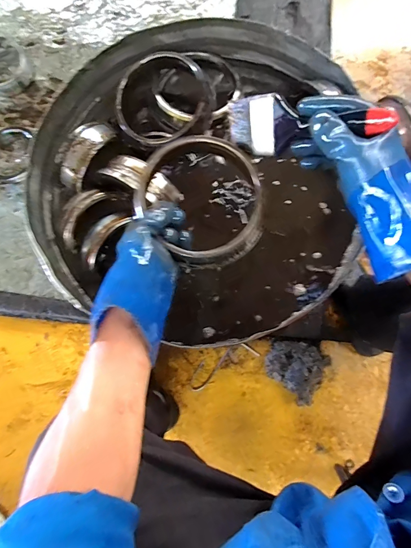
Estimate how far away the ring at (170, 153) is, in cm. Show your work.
Opposite edges: (198, 135), (198, 267)
Real size across the view ≈ 17.6 cm
Size in the image = 267 - 135 = 132 px
Focal length ≈ 320 px
Depth = focal length * real size / size in the image = 320 * 17.6 / 132 = 42.7 cm
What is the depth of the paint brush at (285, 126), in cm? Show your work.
Opposite edges: (229, 124), (398, 124)
Real size across the view ≈ 19.9 cm
Size in the image = 398 - 229 = 169 px
Depth = focal length * real size / size in the image = 320 * 19.9 / 169 = 37.7 cm
